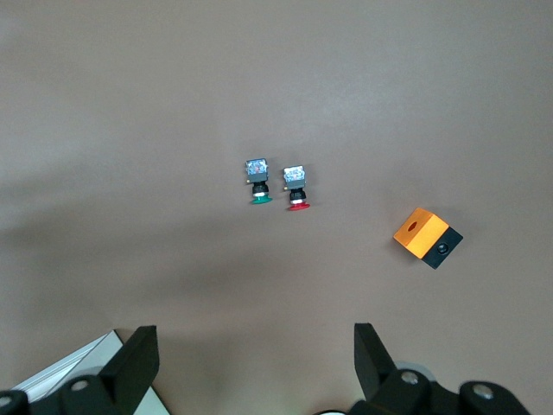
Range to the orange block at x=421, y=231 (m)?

Roughly 0.54 metres.

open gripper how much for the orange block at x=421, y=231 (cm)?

It measures about 7 centimetres.

